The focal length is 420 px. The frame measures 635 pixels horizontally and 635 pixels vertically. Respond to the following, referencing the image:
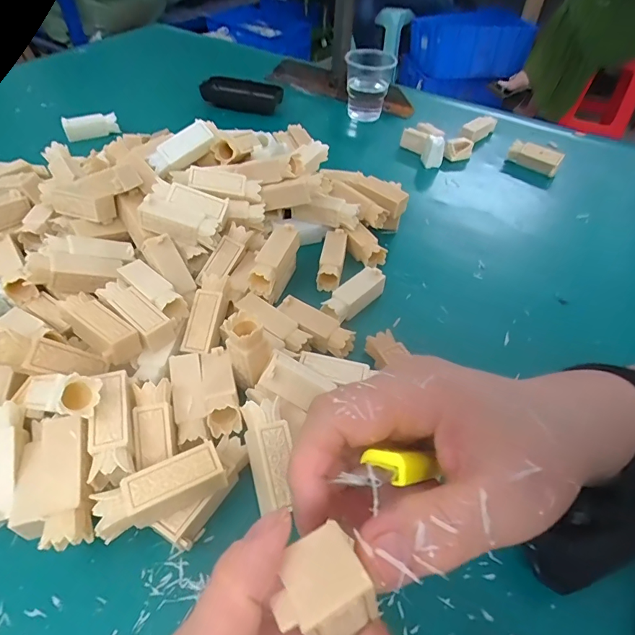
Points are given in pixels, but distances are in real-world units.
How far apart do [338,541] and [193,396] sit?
0.17 m

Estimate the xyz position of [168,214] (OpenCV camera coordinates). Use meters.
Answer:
(-0.114, -0.078, 0.320)

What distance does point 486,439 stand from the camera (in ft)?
0.45

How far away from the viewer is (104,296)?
289mm

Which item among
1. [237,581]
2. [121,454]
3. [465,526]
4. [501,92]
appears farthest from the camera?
[501,92]

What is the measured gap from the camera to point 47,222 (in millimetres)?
341

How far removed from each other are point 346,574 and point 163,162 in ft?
1.14

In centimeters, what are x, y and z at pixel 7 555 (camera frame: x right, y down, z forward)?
(-15.9, 12.2, 21.5)

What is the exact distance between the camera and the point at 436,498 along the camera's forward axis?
12.7 cm

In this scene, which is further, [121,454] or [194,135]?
[194,135]

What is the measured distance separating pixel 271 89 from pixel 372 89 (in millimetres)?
139

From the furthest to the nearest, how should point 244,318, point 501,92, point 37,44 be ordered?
point 37,44 → point 501,92 → point 244,318

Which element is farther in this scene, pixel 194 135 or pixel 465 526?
pixel 194 135

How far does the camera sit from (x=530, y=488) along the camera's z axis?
130mm

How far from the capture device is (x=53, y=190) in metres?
0.33

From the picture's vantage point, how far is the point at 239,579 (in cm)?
9.9

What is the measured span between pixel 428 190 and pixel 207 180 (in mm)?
245

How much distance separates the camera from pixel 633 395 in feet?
0.59

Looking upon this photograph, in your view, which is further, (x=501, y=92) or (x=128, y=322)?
(x=501, y=92)

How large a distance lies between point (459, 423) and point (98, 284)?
10.80 inches

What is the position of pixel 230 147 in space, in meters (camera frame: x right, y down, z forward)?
(-0.077, -0.151, 0.374)

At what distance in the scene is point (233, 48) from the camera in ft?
2.54

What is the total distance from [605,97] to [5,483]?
2219 millimetres
